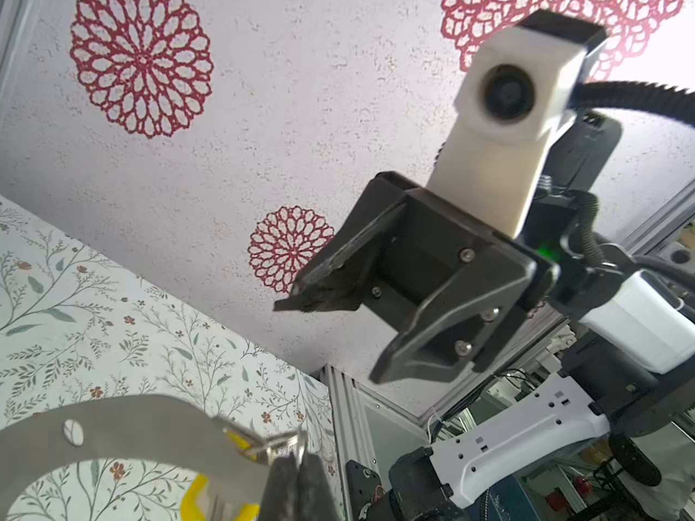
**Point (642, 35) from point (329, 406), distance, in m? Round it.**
Around 0.75 m.

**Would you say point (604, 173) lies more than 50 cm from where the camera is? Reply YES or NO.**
YES

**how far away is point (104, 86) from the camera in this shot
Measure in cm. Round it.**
That's 52 cm.

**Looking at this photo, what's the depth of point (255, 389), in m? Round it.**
Close to 0.58 m.

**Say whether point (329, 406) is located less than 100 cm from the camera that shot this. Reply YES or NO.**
YES

